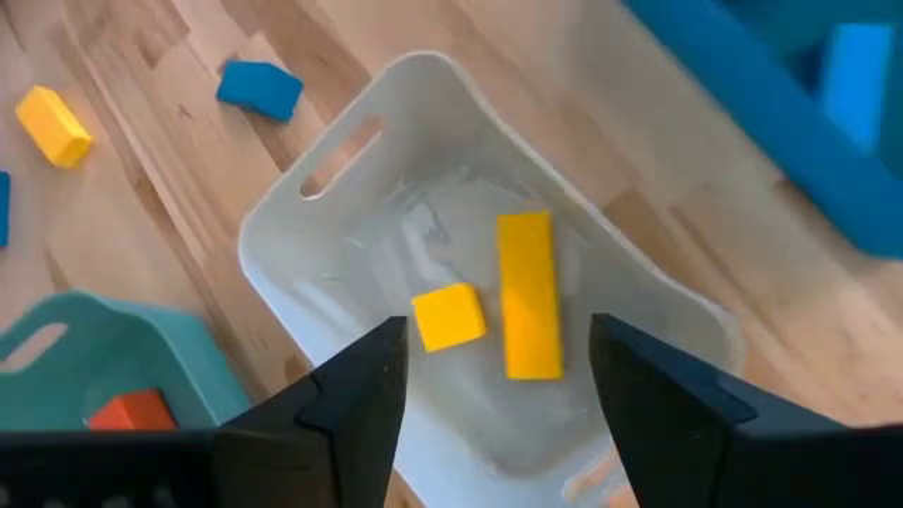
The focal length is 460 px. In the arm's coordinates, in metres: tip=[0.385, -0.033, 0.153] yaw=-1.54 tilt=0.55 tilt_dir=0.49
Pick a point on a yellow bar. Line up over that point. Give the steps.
Yellow bar: pixel (526, 295)
Where the gripper would land: (548, 324)
Offset right in the picture ≈ -0.012 m
Offset up in the picture ≈ 0.015 m
Picture right, in the arm's axes = (cos(yaw), sin(yaw)) = (cos(-1.54), sin(-1.54)) = (0.031, -1.000)
Picture up, in the arm's axes = (-sin(yaw), cos(yaw)) = (1.000, 0.031)
Move = offset right × picture right + offset up × picture up = -0.012 × (0.031, -1.000) + 0.015 × (1.000, 0.031) = (0.015, 0.012) m
New position = tip + move = (0.385, -0.033) + (0.015, 0.012) = (0.400, -0.021) m
Length of the move = √(0.015² + 0.012²) = 0.019 m
Lined up to begin with (within 0.02 m)? 0.019 < 0.02, so yes
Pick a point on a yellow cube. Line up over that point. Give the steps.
Yellow cube: pixel (450, 316)
Where the gripper would land: (548, 324)
Offset right in the picture ≈ -0.053 m
Offset up in the picture ≈ 0.004 m
Picture right, in the arm's axes = (cos(yaw), sin(yaw)) = (cos(-1.54), sin(-1.54)) = (0.031, -1.000)
Picture up, in the arm's axes = (-sin(yaw), cos(yaw)) = (1.000, 0.031)
Move = offset right × picture right + offset up × picture up = -0.053 × (0.031, -1.000) + 0.004 × (1.000, 0.031) = (0.002, 0.053) m
New position = tip + move = (0.385, -0.033) + (0.002, 0.053) = (0.387, 0.020) m
Length of the move = √(0.002² + 0.053²) = 0.053 m
Lined up to begin with (within 0.02 m)? 0.053 ≥ 0.02, so no
